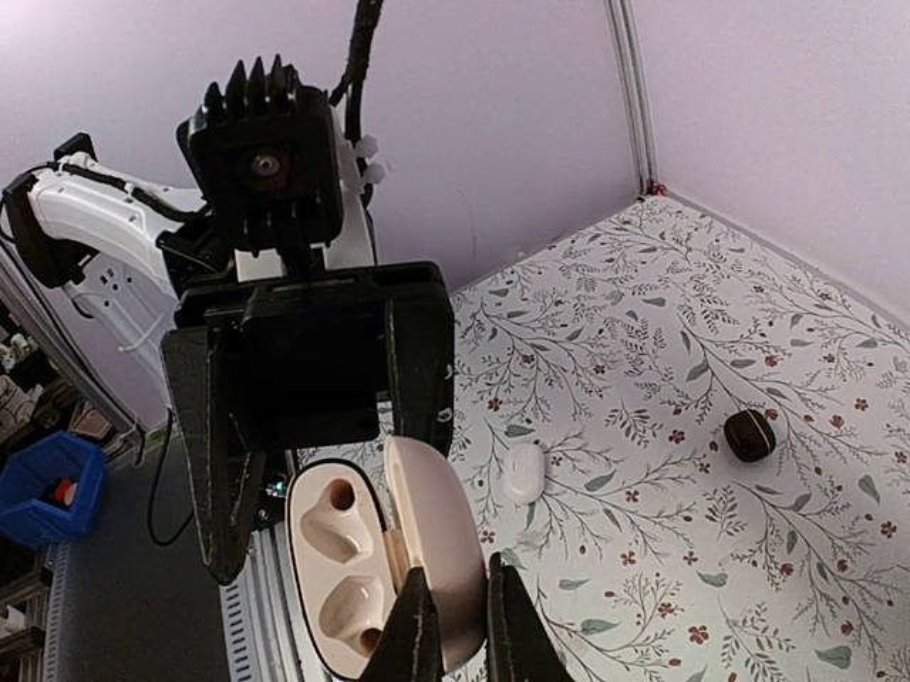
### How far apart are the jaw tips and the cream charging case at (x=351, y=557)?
26 mm

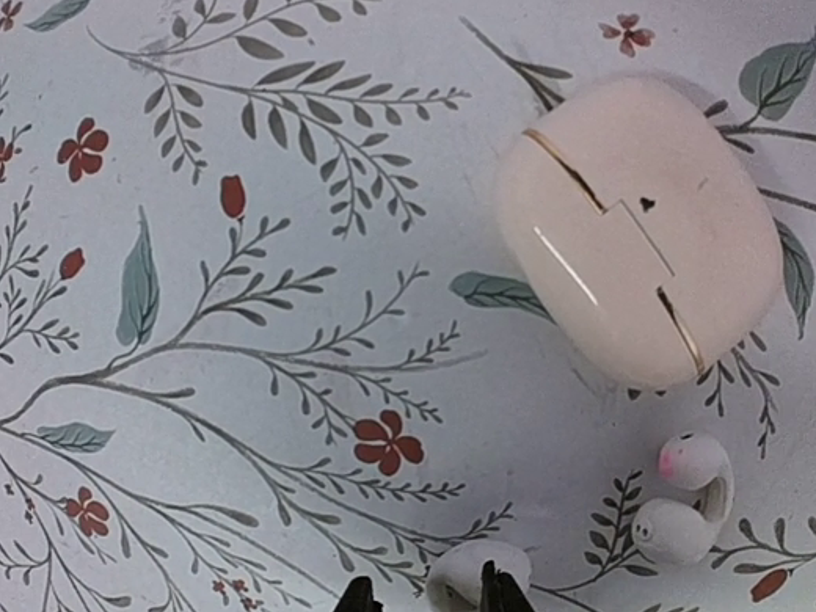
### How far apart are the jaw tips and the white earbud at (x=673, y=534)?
49 mm

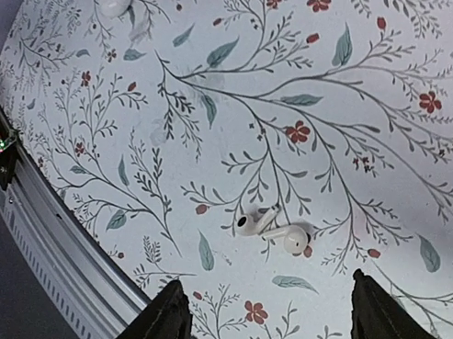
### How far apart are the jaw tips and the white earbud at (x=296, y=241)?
102 mm

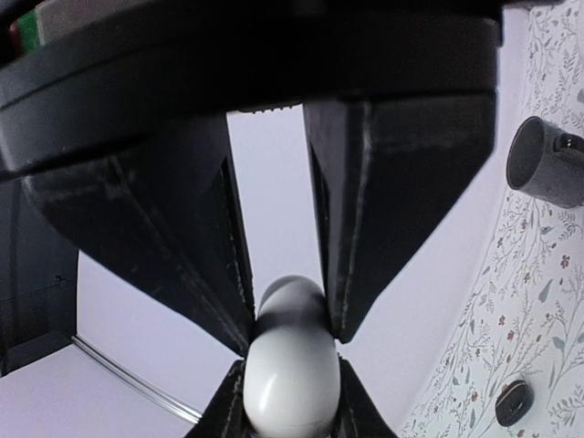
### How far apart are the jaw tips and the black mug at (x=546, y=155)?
312 mm

